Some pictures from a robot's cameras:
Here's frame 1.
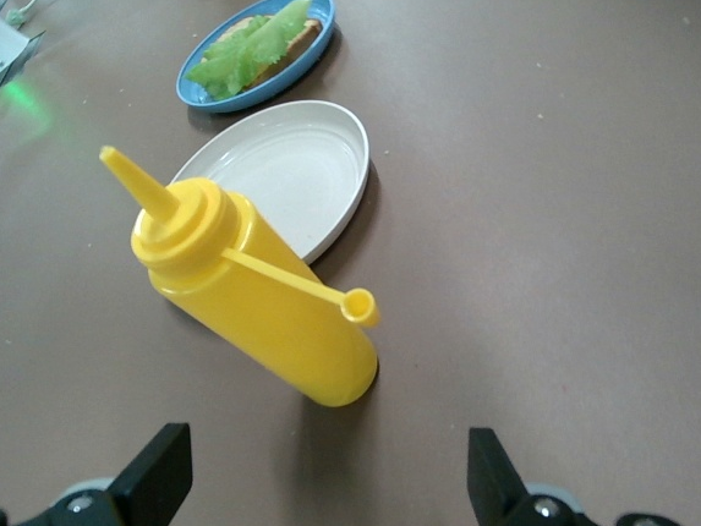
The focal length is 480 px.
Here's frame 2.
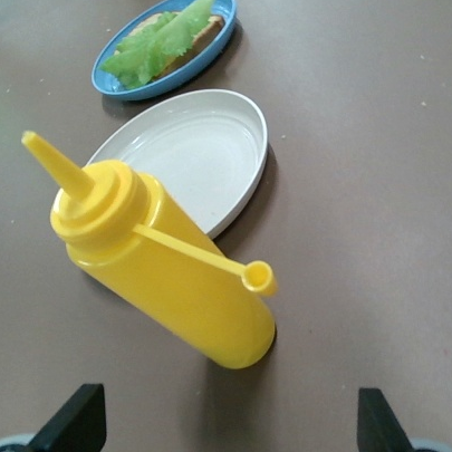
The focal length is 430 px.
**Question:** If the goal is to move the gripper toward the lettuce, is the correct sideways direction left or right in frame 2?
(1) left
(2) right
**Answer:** 1

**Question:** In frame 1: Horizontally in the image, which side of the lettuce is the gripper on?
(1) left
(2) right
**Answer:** 2

